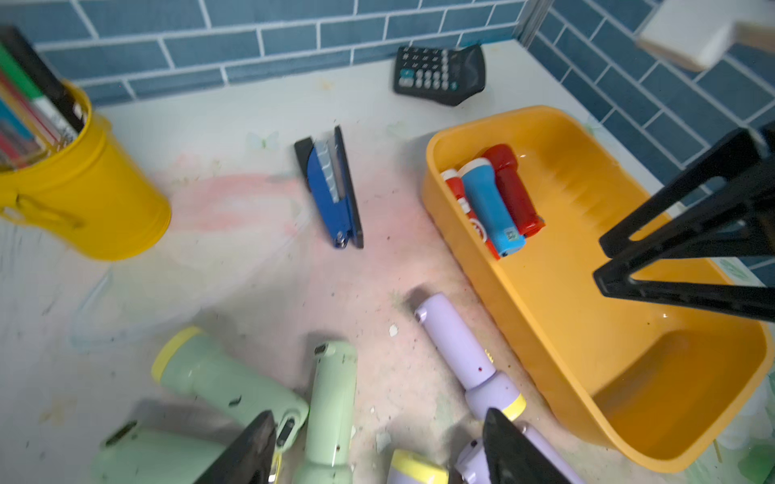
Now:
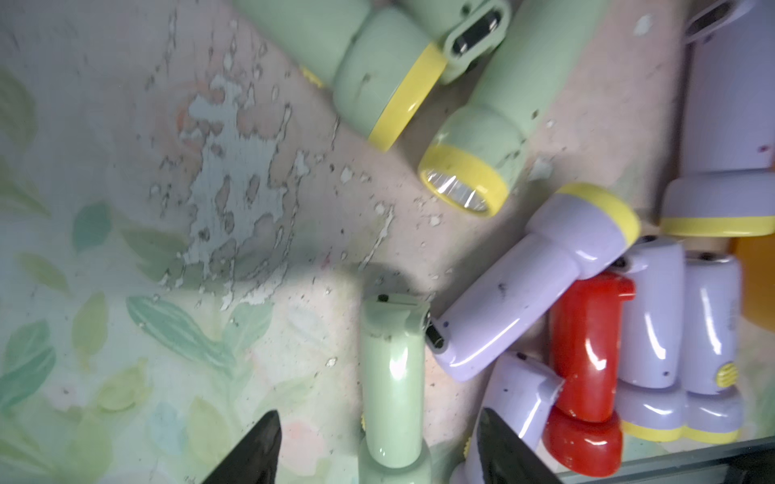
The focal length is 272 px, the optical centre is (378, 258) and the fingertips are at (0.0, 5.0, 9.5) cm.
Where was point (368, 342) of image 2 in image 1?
out of view
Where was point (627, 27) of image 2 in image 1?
[386, 336]
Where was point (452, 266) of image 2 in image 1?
out of view
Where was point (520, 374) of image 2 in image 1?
out of view
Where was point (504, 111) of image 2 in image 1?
[319, 461]
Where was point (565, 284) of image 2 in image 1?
out of view
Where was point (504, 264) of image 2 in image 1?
out of view
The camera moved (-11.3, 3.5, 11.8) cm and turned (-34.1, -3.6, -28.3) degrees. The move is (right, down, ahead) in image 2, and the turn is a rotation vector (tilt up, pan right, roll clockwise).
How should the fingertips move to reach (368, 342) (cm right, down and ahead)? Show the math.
In image 1: out of view, so can't triangulate
Estimated depth ≈ 14.2 cm
Right of the camera ≈ -0.5 cm
Down from the camera ≈ 4.1 cm
From the fingertips = (right, down, depth) - fingertips = (-0.5, 4.1, 14.2) - (0.0, 5.0, 9.5) = (-0.5, -0.9, 4.7) cm
Between the fingers? no
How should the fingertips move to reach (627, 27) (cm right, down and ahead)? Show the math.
In image 1: (386, 336)
Lens distortion: small
Corrected for the turn = (386, 336) rotated by (34.1, 3.6, 28.3) degrees = (405, 175)
Parallax in x = 405 - 627 = -222 px
Pixels from centre = 405 - 378 = 27 px
Depth = (focal length × move right - pixels from centre × move ahead) / parallax = (272 × (-11.3) - 27 × 11.8) / (-222) = (-3073.6 - 318.6) / (-222) = -3392.2 / (-222) = 15.3 cm
Right of the camera ≈ 14.0 cm
Down from the camera ≈ -12.2 cm
From the fingertips = (right, down, depth) - fingertips = (14.0, -12.2, 15.3) - (0.0, 5.0, 9.5) = (14.0, -17.2, 5.8) cm
Between the fingers? no
